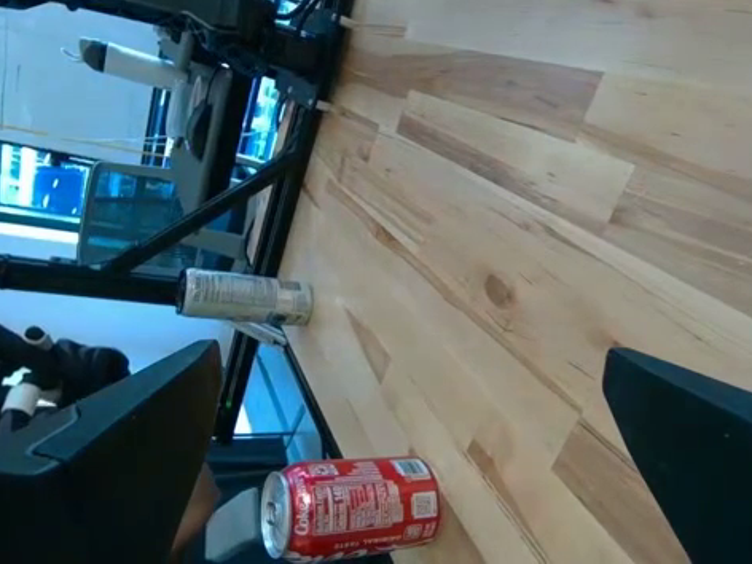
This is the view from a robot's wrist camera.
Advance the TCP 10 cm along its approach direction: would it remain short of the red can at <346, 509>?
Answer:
yes
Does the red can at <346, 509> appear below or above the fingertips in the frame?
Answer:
below
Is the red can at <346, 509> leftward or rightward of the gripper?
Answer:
left
